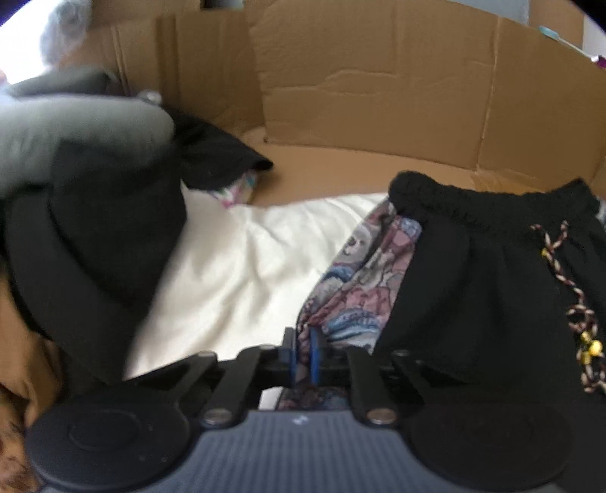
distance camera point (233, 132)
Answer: 15.0 in
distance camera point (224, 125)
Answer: 14.7 in
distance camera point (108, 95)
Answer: 10.7 in
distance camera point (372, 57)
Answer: 9.6 in
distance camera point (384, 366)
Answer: 3.4 in
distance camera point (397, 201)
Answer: 7.4 in
